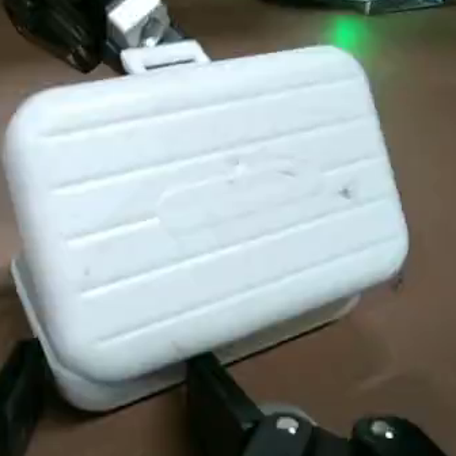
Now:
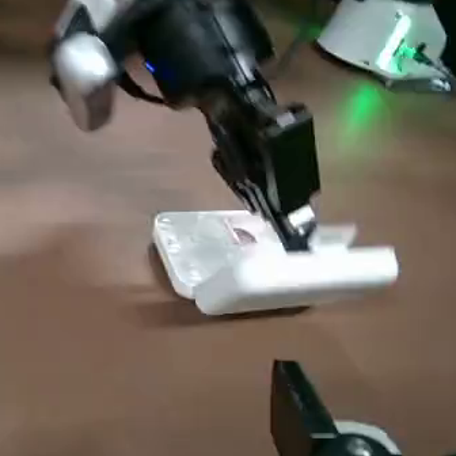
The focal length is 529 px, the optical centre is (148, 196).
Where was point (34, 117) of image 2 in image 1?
out of view
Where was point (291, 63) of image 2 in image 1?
[237, 15]
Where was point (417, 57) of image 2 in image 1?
out of view
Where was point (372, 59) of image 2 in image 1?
out of view
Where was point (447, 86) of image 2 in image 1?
out of view
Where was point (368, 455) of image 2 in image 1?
on the gripper
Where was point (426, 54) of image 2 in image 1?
out of view
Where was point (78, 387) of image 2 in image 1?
out of view
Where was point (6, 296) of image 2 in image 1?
out of view
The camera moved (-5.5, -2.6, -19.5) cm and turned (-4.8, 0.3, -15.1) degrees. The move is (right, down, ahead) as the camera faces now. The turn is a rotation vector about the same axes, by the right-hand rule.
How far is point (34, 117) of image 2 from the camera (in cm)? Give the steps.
Same point in image 1: out of view, so can't triangulate
Depth by eye ≈ 50.0 cm
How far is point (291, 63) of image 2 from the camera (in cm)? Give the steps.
Same point in image 1: (237, 15)
Lens distortion: small
Corrected for the turn = (237, 15) rotated by (4.8, -0.3, 15.1) degrees = (288, -5)
Parallax in y = -5 − 63 = -68 px
Pixels from centre = -5 − 196 = -201 px
Depth = (focal length × move down − pixels from centre × move ahead) ÷ parallax = (529 × (-2.6) − (-201) × (-19.5)) ÷ (-68) = (-1375.4 − 3919.5) ÷ (-68) = -5294.9 ÷ (-68) = 77.9 cm
